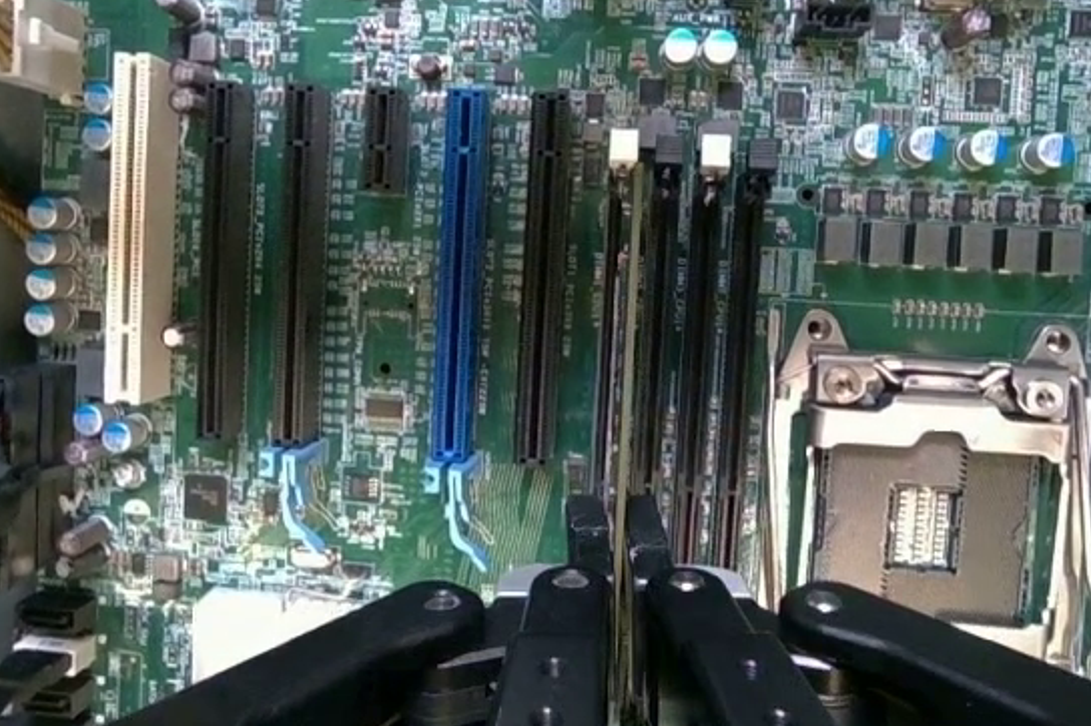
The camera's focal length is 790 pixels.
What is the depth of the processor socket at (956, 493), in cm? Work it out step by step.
Physical size ≈ 7.5 cm
Endpoints: (770, 482), (1090, 502)
Apparent size = √((1090 - 770)² + (502 - 482)²) = 321 px
Depth = focal length · physical size / apparent size = 790 · 7.5 / 321 = 18.5 cm
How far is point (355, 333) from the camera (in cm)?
20.2
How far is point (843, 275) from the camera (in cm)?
19.1
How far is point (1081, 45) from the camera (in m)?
0.184
